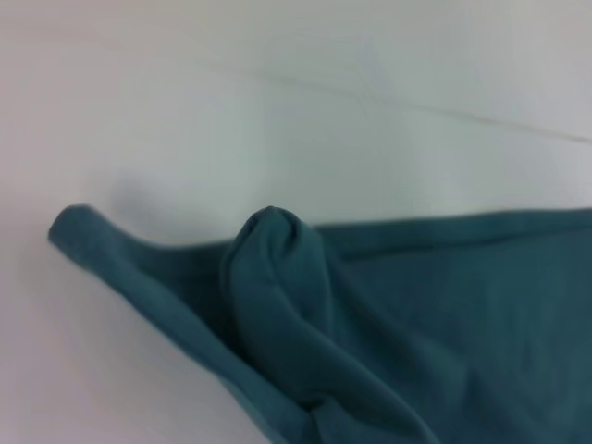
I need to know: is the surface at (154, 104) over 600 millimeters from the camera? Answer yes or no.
No
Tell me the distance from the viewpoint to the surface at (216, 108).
It's 35.1 centimeters away.
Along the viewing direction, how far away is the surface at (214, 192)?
Looks like 32.3 centimeters.
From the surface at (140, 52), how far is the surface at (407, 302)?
The distance is about 22.4 centimeters.
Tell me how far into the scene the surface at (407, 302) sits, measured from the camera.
It's about 35.0 centimeters away.
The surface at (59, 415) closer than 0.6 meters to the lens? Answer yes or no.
Yes
